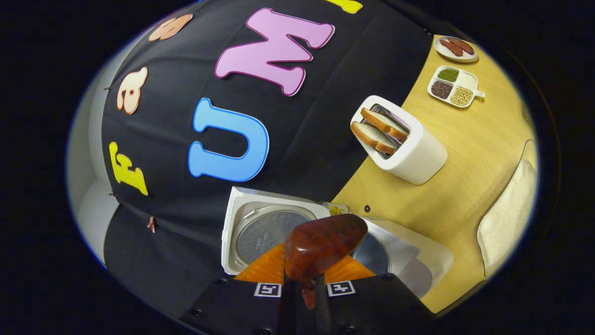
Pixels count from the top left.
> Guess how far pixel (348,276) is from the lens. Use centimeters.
around 7.0 cm
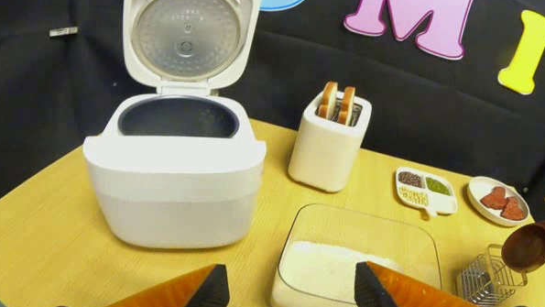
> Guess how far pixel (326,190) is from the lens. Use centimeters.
around 58.7 cm
